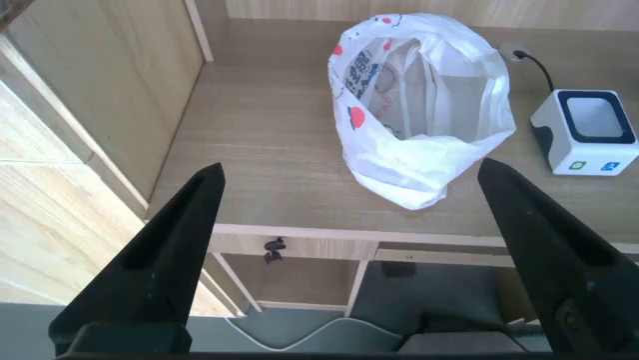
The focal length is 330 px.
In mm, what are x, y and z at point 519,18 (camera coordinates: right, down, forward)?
(400, -347, 673)

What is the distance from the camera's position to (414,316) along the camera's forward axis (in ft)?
3.563

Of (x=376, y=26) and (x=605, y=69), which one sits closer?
(x=376, y=26)

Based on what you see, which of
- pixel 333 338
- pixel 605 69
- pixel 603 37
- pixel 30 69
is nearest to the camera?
pixel 30 69

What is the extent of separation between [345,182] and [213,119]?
24.3 cm

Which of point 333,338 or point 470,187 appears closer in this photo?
point 470,187

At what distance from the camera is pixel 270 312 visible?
107.8 centimetres

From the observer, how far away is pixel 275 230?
1.440ft

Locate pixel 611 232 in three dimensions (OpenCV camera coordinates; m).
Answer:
(0.385, 0.059, 0.445)

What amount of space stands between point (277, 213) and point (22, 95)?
0.280m

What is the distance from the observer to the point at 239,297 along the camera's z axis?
94.2 cm

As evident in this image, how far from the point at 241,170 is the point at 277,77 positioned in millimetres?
211

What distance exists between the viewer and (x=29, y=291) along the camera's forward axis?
0.846 meters

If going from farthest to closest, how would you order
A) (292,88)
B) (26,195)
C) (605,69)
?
(605,69)
(292,88)
(26,195)

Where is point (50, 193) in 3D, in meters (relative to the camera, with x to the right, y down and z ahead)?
(-0.335, 0.006, 0.398)

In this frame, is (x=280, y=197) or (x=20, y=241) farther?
(x=20, y=241)

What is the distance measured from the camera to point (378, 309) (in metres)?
1.095

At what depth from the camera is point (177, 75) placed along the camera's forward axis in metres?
0.517

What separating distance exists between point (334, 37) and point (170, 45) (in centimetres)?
32.2

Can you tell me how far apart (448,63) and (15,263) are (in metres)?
0.907

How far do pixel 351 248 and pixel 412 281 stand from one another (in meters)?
0.712

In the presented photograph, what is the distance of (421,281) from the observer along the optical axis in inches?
45.15

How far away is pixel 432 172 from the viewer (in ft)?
1.368
